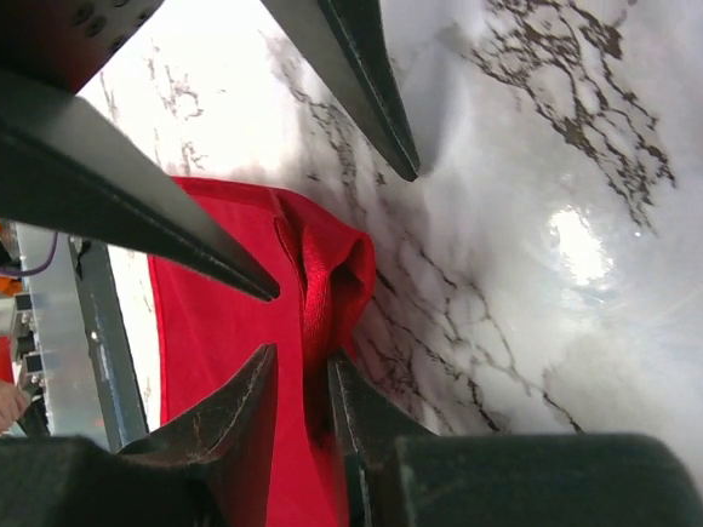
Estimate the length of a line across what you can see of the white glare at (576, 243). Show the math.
Actual size ≈ 1.8 cm
Edge pixels: (559, 212), (596, 278)
Apparent size = √((596 - 559)² + (278 - 212)²) = 76 px
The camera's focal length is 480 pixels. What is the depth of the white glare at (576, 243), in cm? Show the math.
Depth = focal length × actual size / apparent size = 480 × 1.8 / 76 = 11.4 cm
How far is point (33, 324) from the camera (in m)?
0.86
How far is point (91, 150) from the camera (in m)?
0.09
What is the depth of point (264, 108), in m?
0.20
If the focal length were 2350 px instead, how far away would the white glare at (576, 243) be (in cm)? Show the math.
Depth = focal length × actual size / apparent size = 2350 × 1.8 / 76 = 55.7 cm
